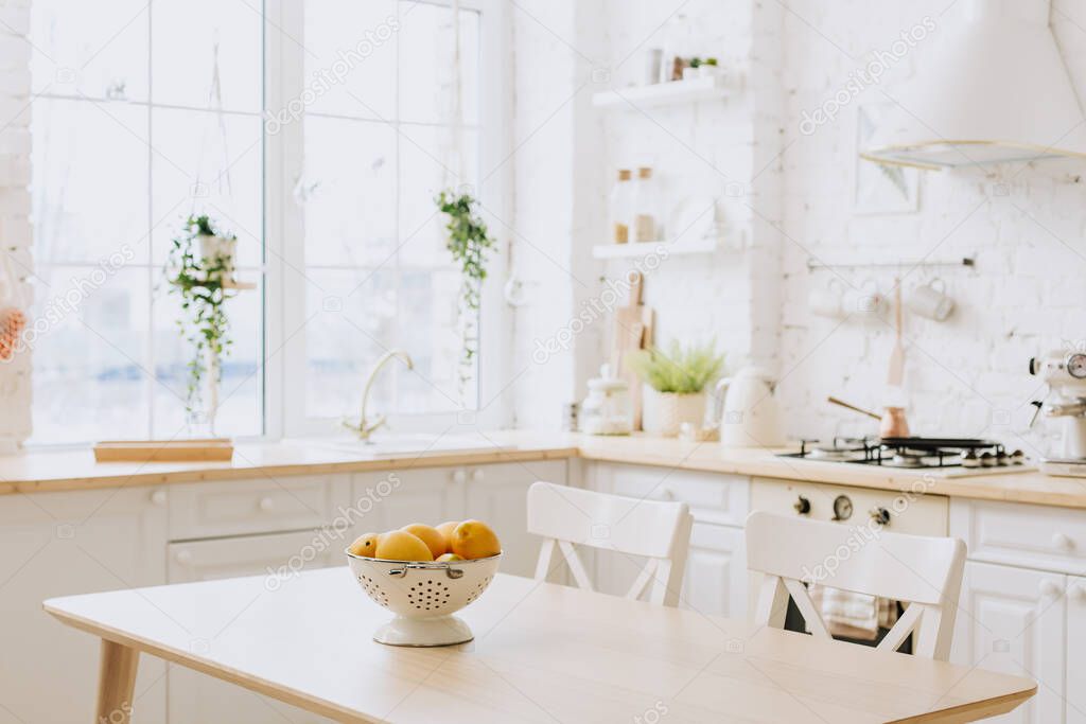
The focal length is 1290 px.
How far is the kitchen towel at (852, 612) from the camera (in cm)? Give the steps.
Endpoints: (810, 597), (898, 615)
Real size ≈ 21.9 cm
Size in the image = sqrt((898 - 810)^2 + (615 - 597)^2) = 90 px
Depth = focal length * real size / size in the image = 1290 * 21.9 / 90 = 313.9 cm
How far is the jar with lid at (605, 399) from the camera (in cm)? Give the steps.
Endpoints: (605, 364), (605, 435)
Real size ≈ 23.3 cm
Size in the image = 435 - 364 = 71 px
Depth = focal length * real size / size in the image = 1290 * 23.3 / 71 = 423.3 cm
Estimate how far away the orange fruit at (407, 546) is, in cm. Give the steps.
Endpoints: (375, 551), (432, 553)
Real size ≈ 8.4 cm
Size in the image = sqrt((432 - 375)^2 + (553 - 551)^2) = 57 px
Depth = focal length * real size / size in the image = 1290 * 8.4 / 57 = 190.1 cm
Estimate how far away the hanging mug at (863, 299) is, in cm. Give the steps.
Endpoints: (843, 301), (887, 301)
Real size ≈ 13.5 cm
Size in the image = 887 - 843 = 44 px
Depth = focal length * real size / size in the image = 1290 * 13.5 / 44 = 395.8 cm
